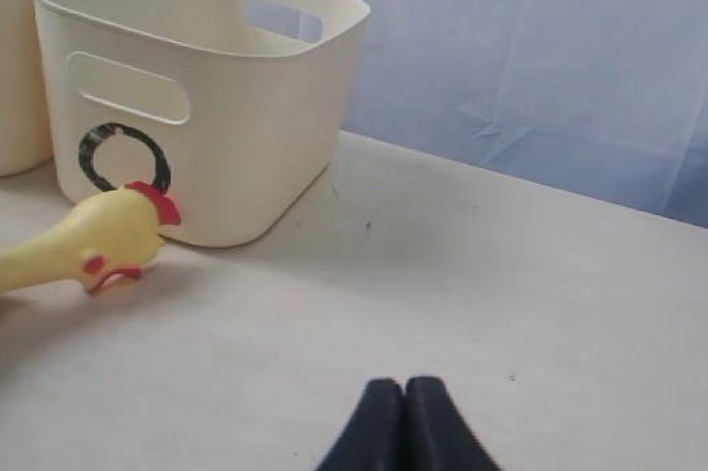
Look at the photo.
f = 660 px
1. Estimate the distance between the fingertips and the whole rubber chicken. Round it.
31 centimetres
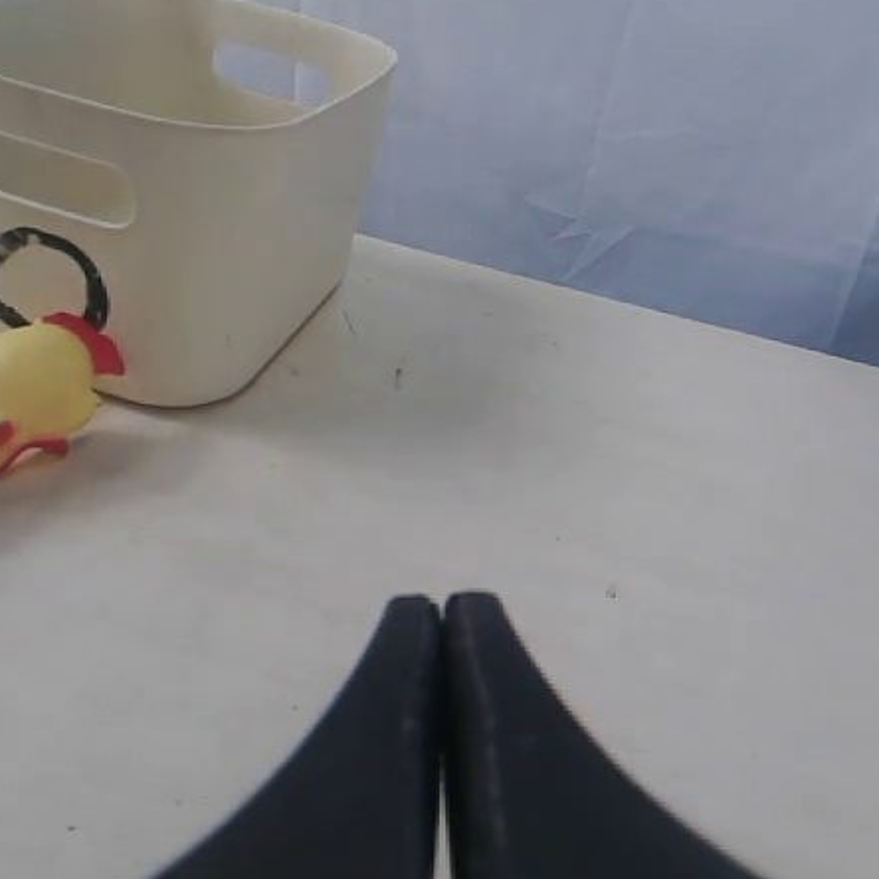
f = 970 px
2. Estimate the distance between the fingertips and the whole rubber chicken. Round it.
31 centimetres
